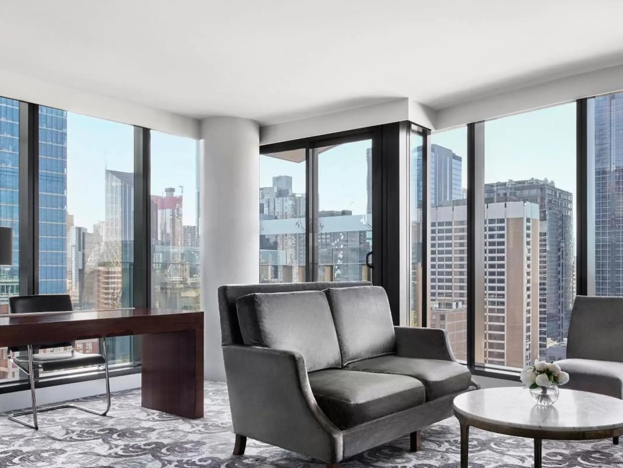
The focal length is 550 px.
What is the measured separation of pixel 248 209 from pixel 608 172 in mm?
3440

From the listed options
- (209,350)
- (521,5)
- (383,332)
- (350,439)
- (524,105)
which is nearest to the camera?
(350,439)

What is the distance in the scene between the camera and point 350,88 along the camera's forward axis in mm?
4804

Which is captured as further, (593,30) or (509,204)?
(509,204)

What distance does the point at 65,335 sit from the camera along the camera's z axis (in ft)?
11.5

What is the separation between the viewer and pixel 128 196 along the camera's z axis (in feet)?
18.0

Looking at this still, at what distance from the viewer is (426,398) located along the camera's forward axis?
10.4 feet

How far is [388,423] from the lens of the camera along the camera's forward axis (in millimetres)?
2898

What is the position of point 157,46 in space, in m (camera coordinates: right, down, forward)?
(-1.06, -1.29, 3.97)

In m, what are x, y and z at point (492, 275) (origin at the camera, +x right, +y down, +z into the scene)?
(1.65, 0.38, 4.85)

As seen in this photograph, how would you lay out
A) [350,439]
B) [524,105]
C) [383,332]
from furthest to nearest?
[524,105] → [383,332] → [350,439]

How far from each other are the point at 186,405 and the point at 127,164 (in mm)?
2535

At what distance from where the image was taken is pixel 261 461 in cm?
308

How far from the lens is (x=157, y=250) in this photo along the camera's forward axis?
5.64 meters

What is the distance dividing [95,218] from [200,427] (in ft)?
7.66

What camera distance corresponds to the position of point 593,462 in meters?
2.88

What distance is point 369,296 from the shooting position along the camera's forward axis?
3913 millimetres

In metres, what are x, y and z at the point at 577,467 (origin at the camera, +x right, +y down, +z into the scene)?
(1.44, 1.27, 2.81)

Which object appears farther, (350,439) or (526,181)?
(526,181)

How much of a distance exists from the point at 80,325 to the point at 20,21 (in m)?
1.92

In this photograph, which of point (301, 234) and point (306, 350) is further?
point (301, 234)

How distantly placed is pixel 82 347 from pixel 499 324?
12.3ft

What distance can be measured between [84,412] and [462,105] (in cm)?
416
